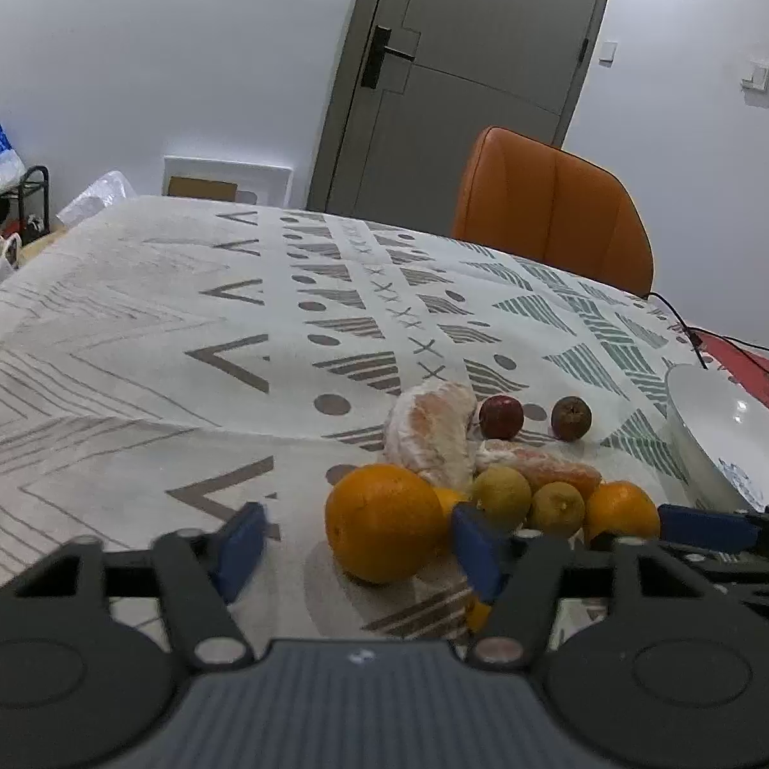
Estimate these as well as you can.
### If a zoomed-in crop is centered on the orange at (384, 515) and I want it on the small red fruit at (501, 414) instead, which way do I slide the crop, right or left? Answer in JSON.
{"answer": "right"}

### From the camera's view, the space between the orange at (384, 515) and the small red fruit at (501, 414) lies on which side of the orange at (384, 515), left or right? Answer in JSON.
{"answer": "right"}

